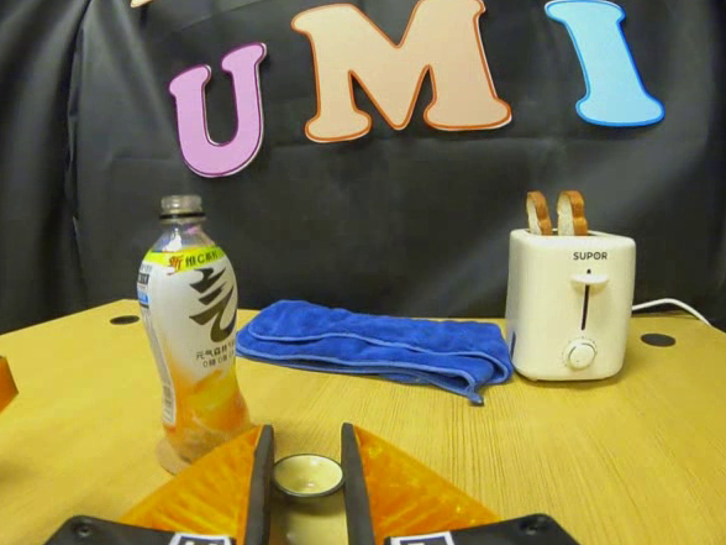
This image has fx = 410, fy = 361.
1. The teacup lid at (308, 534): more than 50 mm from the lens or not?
Yes.
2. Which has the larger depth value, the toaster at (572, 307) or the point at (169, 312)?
The toaster at (572, 307).
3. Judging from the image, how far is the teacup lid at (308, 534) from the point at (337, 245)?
689 mm.
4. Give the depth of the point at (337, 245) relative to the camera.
767 mm.
